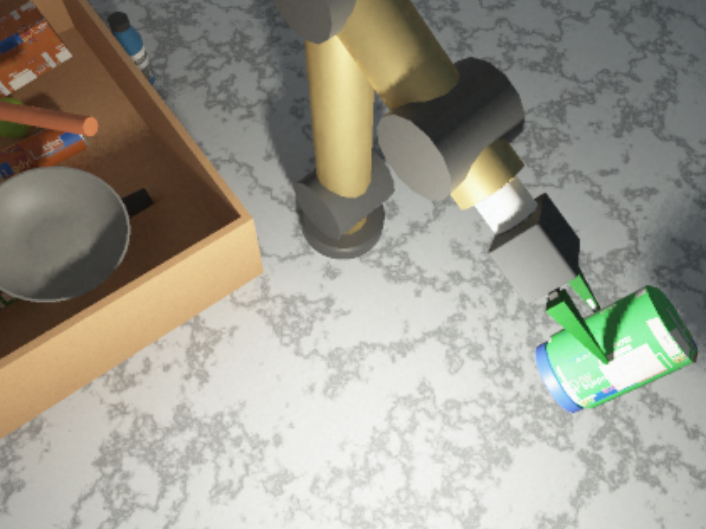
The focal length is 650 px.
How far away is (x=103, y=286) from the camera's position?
37.21 inches

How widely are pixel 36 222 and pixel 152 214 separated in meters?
0.190

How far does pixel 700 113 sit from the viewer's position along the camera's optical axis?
1131 millimetres

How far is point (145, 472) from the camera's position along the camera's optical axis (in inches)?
33.37

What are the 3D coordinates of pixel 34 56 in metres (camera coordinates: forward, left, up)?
(0.990, 0.486, 0.319)

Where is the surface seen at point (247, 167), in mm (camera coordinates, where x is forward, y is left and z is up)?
(1042, 169, 158)

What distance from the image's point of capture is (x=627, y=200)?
1.048 meters

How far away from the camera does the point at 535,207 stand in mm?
612

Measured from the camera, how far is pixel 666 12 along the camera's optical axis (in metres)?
1.231

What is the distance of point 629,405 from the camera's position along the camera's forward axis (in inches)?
35.76

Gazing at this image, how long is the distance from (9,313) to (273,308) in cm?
36.5

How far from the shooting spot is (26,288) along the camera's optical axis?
79.2 centimetres

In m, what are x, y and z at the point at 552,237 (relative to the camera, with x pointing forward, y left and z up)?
(0.577, -0.180, 0.024)

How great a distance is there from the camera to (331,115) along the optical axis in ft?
2.350
